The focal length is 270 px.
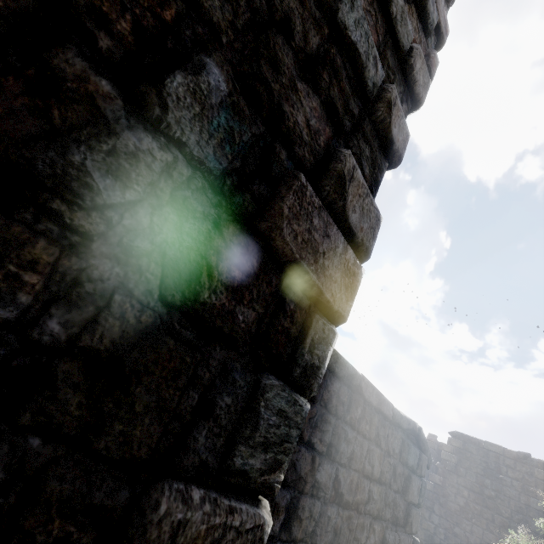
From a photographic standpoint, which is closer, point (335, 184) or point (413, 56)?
point (335, 184)

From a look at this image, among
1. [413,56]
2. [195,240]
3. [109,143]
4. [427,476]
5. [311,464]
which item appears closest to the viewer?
[109,143]

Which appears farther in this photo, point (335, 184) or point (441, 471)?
point (441, 471)

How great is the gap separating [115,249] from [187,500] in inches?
29.1

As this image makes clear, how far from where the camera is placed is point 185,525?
29.9 inches

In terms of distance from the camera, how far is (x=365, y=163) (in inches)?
66.1

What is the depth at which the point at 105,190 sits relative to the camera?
0.71 metres

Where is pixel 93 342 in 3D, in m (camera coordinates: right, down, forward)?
(-0.45, 0.18, 0.68)

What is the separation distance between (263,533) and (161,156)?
132 centimetres

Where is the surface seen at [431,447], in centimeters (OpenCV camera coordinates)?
(1071, 1180, 1828)

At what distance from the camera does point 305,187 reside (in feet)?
3.83

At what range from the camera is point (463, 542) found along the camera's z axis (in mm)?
12531

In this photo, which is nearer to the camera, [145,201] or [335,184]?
[145,201]

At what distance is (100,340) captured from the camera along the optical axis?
2.26 feet

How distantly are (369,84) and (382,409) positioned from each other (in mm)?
4142

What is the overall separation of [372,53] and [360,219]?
1.12m

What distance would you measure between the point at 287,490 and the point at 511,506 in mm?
16880

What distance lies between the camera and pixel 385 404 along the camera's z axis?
4.13 m

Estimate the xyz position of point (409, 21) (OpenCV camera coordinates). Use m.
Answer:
(1.08, -1.98, 2.15)

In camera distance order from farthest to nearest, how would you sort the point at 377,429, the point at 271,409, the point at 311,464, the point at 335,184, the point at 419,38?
the point at 377,429, the point at 311,464, the point at 419,38, the point at 335,184, the point at 271,409

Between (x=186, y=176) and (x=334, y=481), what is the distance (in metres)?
3.81

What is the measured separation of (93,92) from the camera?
70 centimetres

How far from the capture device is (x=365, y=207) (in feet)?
5.07
